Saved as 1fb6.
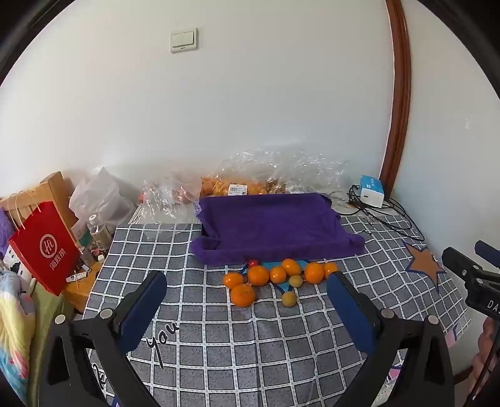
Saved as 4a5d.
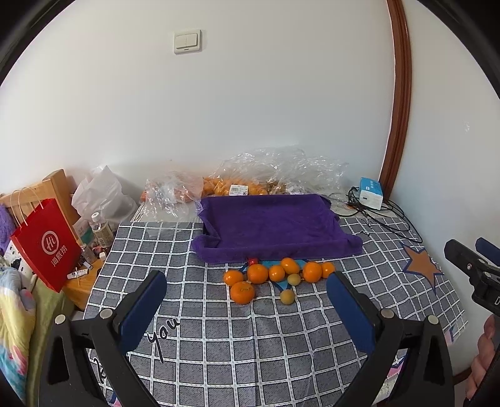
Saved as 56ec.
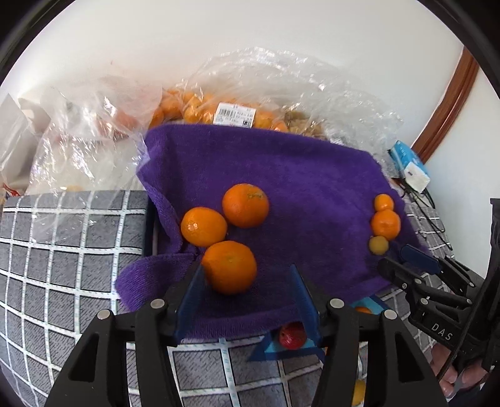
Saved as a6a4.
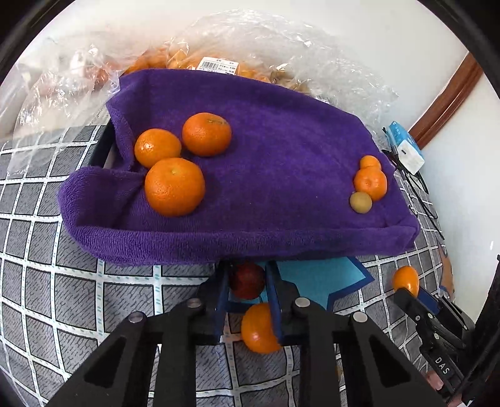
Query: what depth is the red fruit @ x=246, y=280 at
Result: Around 10.7 cm.
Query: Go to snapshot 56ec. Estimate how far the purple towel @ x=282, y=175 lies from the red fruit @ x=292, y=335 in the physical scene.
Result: Around 17.8 cm.
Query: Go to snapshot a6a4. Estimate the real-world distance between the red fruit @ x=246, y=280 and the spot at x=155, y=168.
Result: Around 8.7 cm.
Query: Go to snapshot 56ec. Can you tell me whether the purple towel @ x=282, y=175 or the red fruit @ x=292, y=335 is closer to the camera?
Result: The red fruit.
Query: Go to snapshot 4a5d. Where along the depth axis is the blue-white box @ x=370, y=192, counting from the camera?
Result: Around 55.9 cm.
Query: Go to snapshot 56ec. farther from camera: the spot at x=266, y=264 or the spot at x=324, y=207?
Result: The spot at x=324, y=207.
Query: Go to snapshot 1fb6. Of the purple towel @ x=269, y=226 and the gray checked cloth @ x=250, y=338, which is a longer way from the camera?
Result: The purple towel.
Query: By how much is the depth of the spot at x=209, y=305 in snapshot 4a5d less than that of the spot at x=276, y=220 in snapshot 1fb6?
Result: 18.5 cm.
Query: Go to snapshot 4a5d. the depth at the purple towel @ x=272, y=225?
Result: Around 48.7 cm.
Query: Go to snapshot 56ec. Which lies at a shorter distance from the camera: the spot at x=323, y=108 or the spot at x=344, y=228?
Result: The spot at x=344, y=228.
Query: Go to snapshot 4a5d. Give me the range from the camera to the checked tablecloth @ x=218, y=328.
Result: Around 26.8 cm.
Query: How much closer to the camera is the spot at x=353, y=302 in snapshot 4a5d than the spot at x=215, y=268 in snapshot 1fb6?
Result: 29.6 cm.
